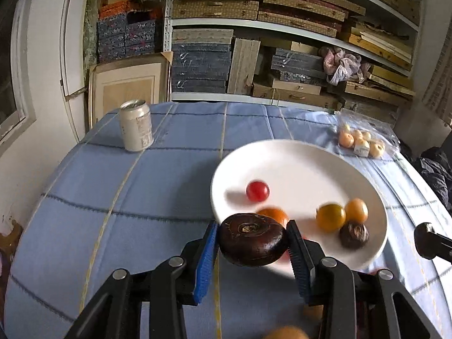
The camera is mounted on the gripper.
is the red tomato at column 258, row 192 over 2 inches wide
No.
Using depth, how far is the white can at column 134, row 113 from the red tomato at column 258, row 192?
About 9.9 inches apart.
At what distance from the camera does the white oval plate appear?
12.6 inches or so.
